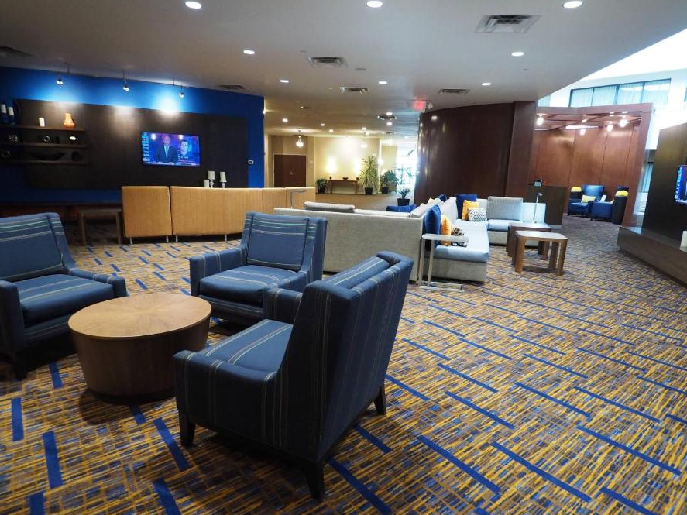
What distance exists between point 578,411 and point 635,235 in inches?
230

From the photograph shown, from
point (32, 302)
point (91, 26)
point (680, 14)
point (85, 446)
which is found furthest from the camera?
point (91, 26)

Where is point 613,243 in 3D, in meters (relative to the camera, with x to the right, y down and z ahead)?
(5.52, -0.28, 8.41)

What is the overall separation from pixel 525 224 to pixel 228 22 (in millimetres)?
5708

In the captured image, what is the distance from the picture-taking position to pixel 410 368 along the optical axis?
9.15ft

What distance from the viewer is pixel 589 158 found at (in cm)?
1382

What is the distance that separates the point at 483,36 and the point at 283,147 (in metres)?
15.3

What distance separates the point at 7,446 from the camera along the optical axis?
1900mm

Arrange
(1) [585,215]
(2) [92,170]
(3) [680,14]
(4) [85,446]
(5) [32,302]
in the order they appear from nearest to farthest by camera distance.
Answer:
(4) [85,446] < (5) [32,302] < (3) [680,14] < (2) [92,170] < (1) [585,215]

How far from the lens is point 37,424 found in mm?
2065

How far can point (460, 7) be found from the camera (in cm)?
409

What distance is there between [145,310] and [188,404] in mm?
883

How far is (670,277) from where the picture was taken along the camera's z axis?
561cm

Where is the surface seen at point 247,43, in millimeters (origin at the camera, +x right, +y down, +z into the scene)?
(-1281, -2850, 5523)

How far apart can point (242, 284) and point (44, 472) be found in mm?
1574

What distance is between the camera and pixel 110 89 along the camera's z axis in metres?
8.12

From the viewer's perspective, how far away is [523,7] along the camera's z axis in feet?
13.2

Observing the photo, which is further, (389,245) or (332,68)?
(332,68)

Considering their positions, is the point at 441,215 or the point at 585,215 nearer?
the point at 441,215

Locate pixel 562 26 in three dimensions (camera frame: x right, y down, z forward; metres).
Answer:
(2.41, -2.54, 4.54)

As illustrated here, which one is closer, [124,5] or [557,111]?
[124,5]

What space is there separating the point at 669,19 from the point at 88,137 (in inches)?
361

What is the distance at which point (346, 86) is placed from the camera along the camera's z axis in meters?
8.28
